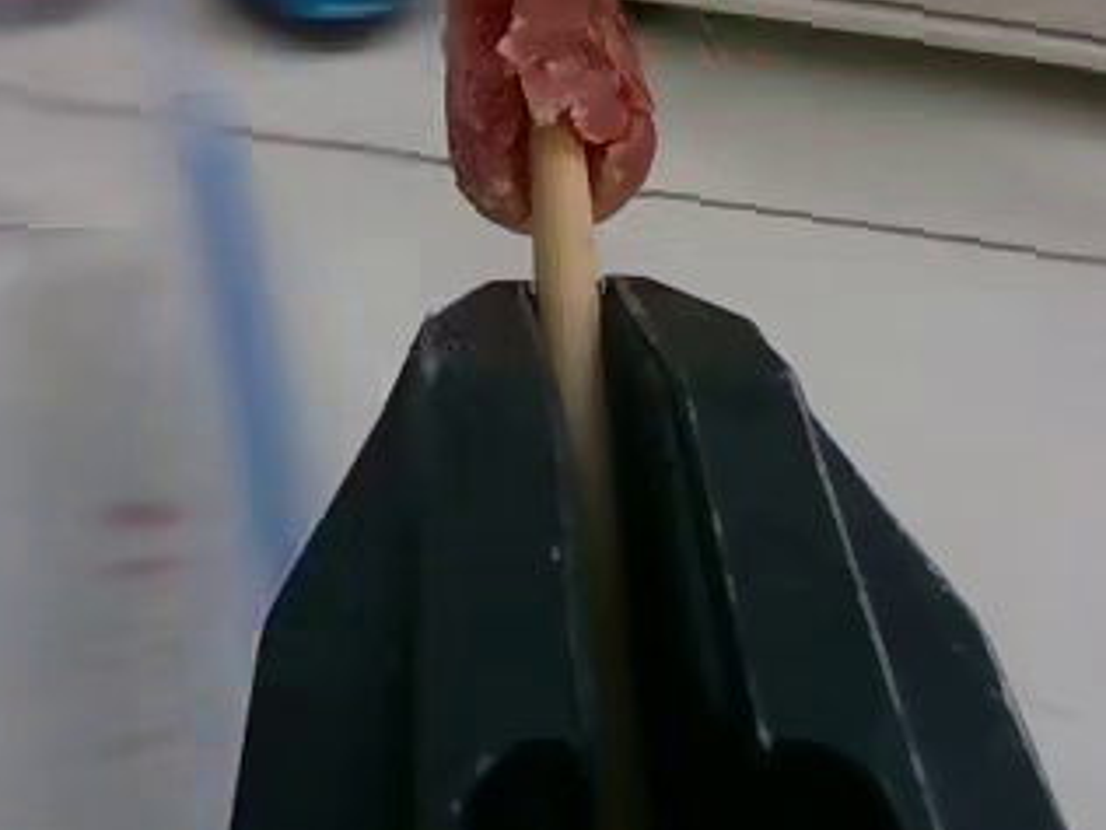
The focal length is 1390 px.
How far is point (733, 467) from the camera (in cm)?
7.0
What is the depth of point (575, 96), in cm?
11.3
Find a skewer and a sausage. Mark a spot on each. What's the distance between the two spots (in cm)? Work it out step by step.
Skewer: at (572, 316), depth ≈ 9.3 cm
Sausage: at (544, 68), depth ≈ 11.5 cm
Difference in the image plane ≈ 2.0 cm
Depth difference = 11.5 - 9.3 = 2.2 cm
Distance = √(difference in the image plane² + depth difference²) = √(2.0² + 2.2²) = 3.0 cm
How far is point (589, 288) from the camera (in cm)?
9.6
